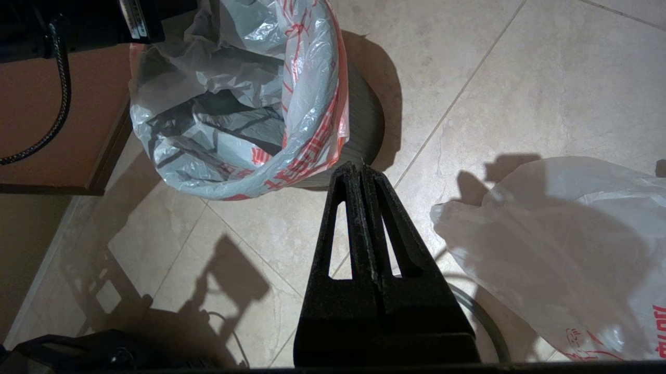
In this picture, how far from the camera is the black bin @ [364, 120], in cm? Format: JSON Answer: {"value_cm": 49.2}
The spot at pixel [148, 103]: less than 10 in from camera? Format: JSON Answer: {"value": false}
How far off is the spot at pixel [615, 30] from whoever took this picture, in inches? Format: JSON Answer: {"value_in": 16.9}
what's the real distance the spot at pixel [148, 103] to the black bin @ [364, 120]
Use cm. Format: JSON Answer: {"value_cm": 28.5}
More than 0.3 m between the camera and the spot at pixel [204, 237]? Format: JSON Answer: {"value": true}
